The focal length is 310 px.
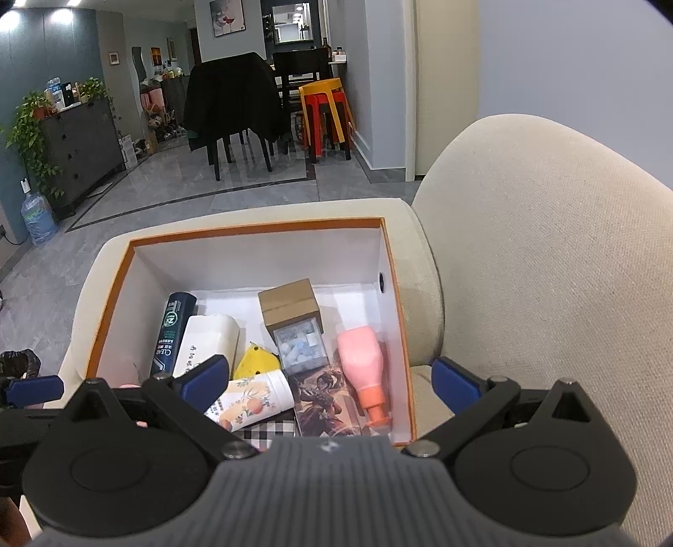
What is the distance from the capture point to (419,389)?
0.35m

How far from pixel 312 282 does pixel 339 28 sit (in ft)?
8.22

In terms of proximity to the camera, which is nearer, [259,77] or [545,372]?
[545,372]

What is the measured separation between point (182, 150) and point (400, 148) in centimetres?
260.0

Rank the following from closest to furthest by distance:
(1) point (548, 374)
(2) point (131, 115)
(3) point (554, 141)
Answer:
(1) point (548, 374) < (3) point (554, 141) < (2) point (131, 115)

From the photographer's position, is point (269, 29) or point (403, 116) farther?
point (269, 29)

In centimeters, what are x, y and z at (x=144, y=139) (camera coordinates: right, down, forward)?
(-253.1, -194.1, 334.9)

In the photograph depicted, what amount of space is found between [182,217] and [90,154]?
1.85 m

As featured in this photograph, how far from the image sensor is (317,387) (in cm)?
30.4

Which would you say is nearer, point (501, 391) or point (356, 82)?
point (501, 391)

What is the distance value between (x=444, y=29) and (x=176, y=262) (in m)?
1.77

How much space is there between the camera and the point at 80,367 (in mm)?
372

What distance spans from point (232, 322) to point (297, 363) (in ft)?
0.33

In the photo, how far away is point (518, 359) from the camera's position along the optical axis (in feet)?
0.79

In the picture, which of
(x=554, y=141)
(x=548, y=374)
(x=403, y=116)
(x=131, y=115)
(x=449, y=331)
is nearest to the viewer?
(x=548, y=374)

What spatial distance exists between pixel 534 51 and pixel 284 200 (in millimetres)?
1483

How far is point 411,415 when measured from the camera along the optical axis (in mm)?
206

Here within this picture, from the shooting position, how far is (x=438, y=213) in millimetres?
429

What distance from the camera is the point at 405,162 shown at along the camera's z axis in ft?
5.71

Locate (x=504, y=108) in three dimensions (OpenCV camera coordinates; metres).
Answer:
(0.377, -0.387, 0.540)

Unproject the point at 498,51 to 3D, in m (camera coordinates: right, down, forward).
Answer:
(0.366, -0.518, 0.484)

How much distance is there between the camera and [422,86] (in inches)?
56.59

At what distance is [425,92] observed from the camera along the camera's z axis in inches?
57.69
